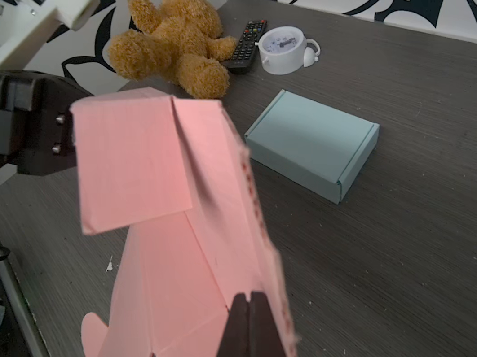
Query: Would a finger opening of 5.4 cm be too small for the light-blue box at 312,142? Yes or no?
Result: yes
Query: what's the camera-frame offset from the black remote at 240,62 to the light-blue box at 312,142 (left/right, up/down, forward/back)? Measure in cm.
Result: 10.1 to the right, 14.3 down, 18.9 back
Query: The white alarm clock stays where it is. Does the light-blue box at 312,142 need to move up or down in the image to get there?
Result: up
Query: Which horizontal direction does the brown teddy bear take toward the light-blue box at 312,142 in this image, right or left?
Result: right
